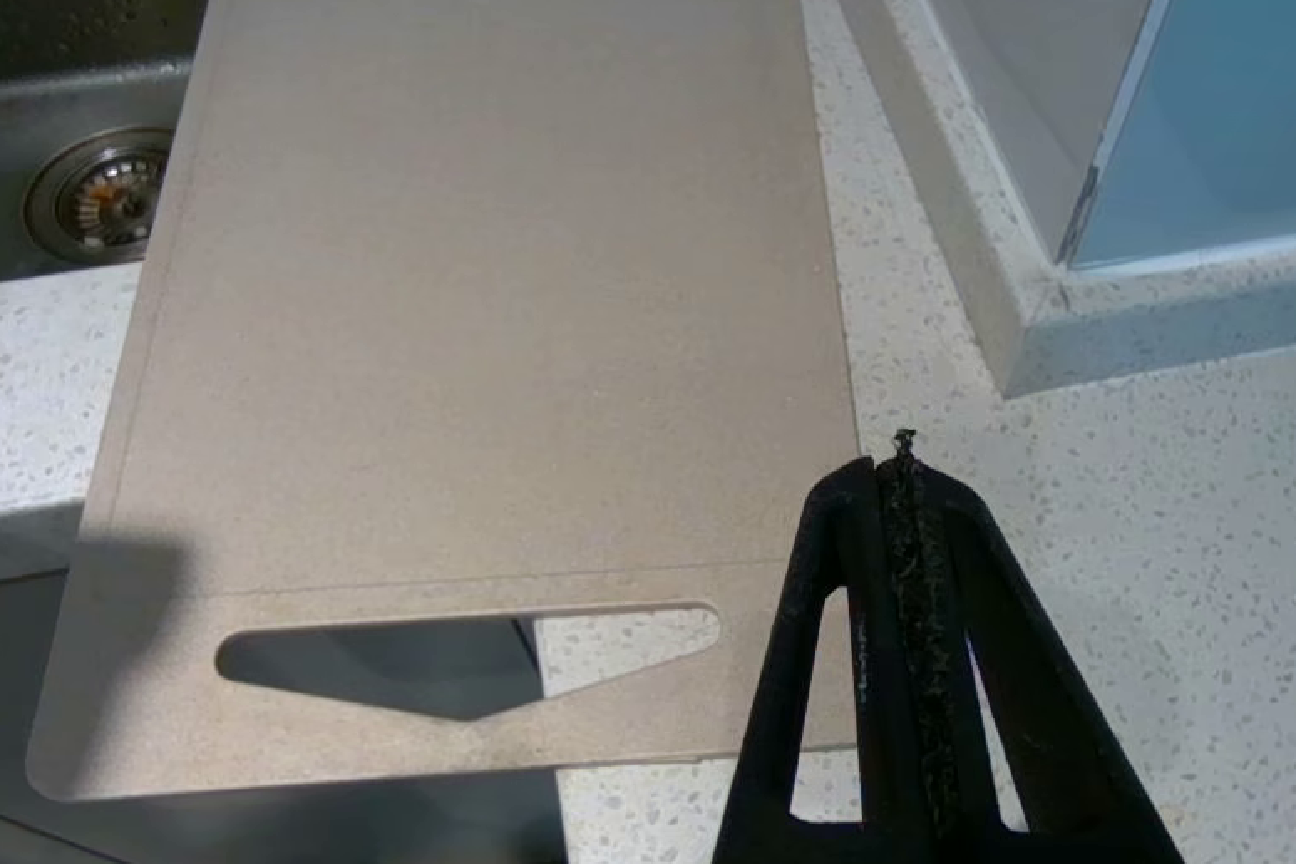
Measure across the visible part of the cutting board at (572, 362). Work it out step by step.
Real size ≈ 25.5 cm
Opposite edges: (120, 373), (844, 356)
Apparent size = √((844 - 120)² + (373 - 356)²) = 724 px
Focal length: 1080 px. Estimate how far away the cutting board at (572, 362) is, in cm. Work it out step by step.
Depth = focal length · real size / apparent size = 1080 · 25.5 / 724 = 38.0 cm
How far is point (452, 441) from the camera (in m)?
0.36
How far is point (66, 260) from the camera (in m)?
0.69
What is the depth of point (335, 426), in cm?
36.7
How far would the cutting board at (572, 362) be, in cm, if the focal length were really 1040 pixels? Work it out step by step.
Depth = focal length · real size / apparent size = 1040 · 25.5 / 724 = 36.6 cm
